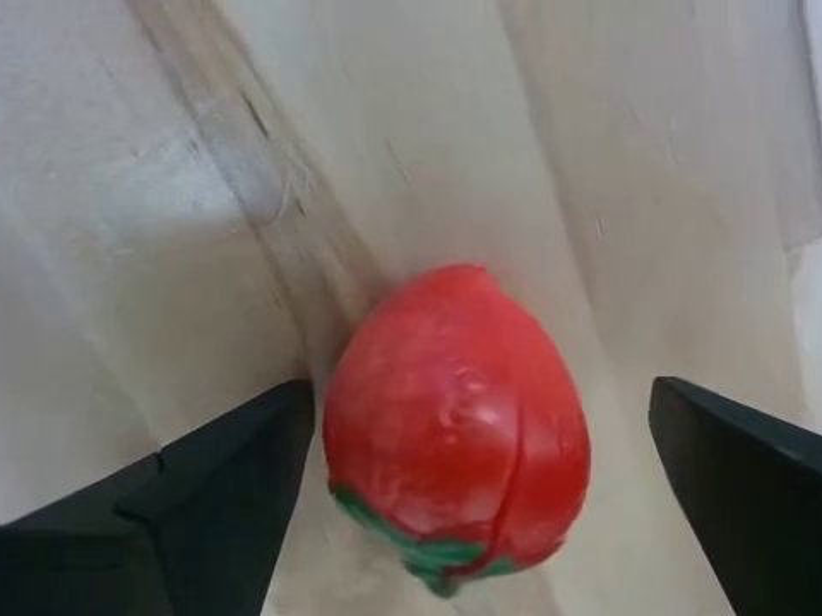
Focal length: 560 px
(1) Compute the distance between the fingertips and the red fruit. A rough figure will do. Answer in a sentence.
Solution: Measured at the fingertips, my distance to the red fruit is 3 cm.
